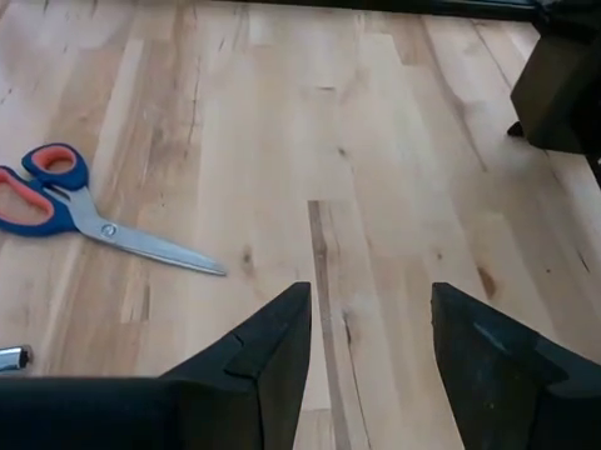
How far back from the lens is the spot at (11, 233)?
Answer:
0.308 m
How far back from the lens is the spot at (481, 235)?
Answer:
0.335 m
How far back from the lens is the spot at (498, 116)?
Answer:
0.431 m
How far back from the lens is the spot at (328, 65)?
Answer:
0.460 m
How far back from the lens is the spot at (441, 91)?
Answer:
0.450 m
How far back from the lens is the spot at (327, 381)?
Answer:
0.259 m
